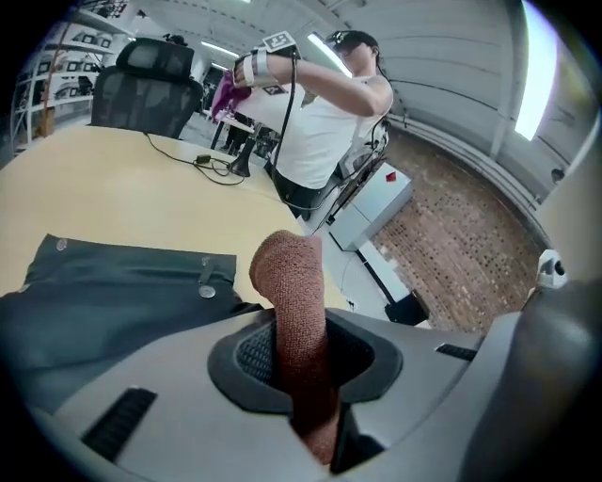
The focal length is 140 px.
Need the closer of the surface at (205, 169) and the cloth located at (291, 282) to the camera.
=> The cloth located at (291, 282) is in front.
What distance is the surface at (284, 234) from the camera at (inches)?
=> About 4.2 in.
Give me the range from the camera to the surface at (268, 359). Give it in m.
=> Maybe 0.073 m.
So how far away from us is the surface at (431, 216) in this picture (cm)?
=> About 180.7 cm.
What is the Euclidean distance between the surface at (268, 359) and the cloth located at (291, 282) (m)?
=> About 0.052 m, straight-line.
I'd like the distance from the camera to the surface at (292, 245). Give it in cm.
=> I'd say 9.9 cm.
